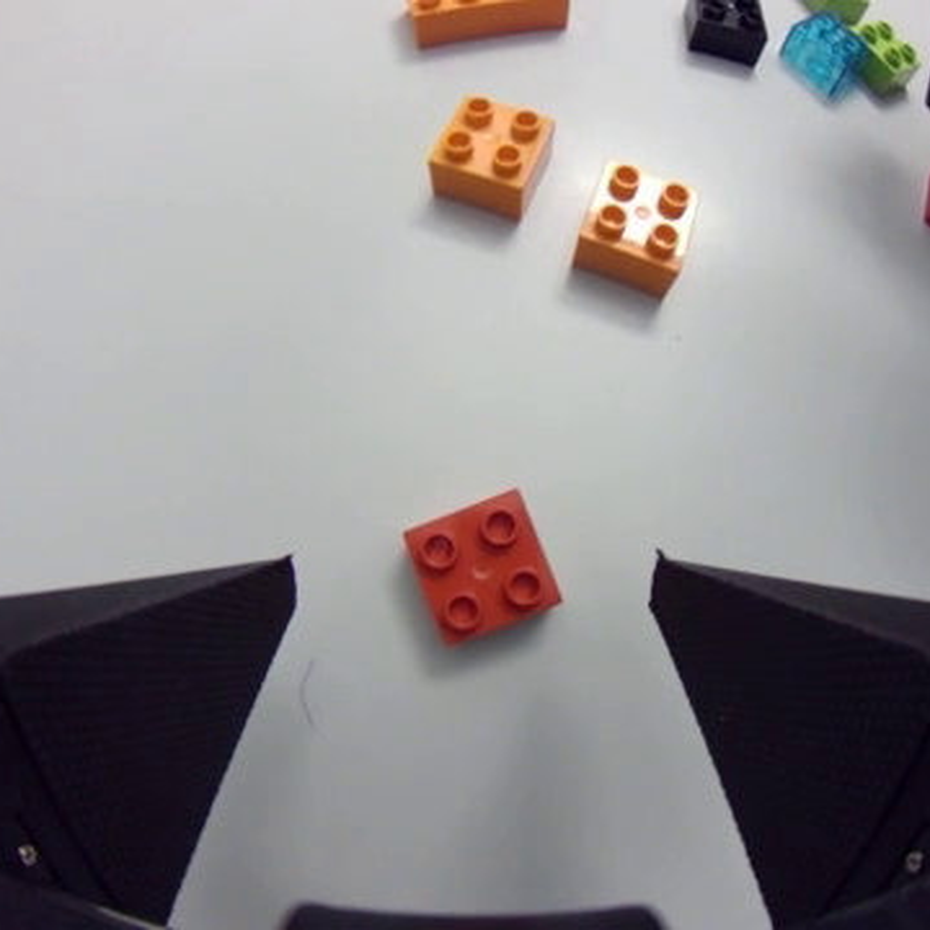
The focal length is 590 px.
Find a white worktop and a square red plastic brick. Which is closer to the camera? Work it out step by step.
White worktop: pixel (58, 337), depth: about 18.2 cm
Square red plastic brick: pixel (484, 561), depth: about 14.2 cm
Comparison: 14.2 < 18.2
Closer to the camera: square red plastic brick
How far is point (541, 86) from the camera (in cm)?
19.5
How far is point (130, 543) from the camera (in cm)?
16.5
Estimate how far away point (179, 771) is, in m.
0.07
